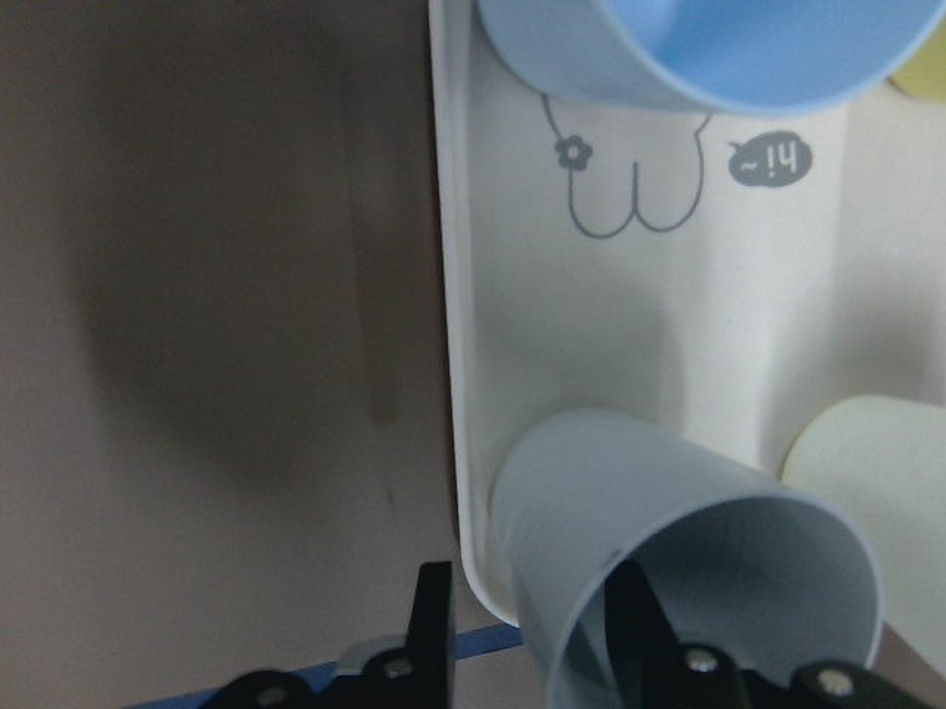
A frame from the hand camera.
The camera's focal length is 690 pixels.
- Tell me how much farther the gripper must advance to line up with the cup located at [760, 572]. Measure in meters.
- about 0.026 m
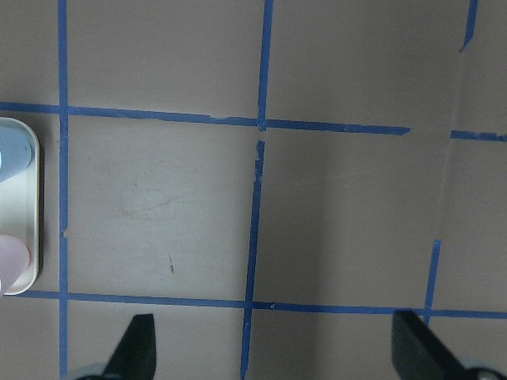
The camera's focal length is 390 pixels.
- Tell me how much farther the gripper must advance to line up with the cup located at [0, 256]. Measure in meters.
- about 0.260 m
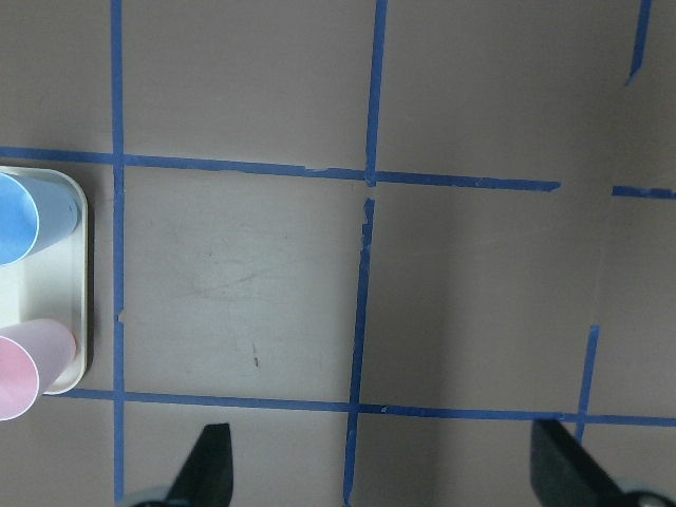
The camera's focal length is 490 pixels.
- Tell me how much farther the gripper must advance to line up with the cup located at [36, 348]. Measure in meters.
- about 0.253 m
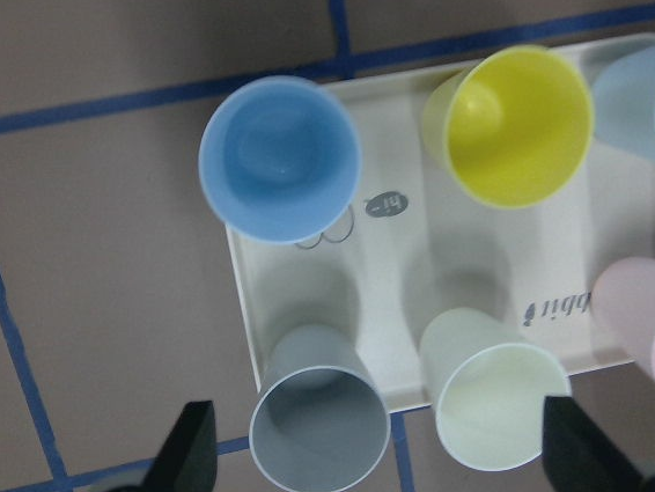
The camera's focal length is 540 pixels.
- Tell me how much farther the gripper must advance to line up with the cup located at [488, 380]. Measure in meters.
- about 0.191 m
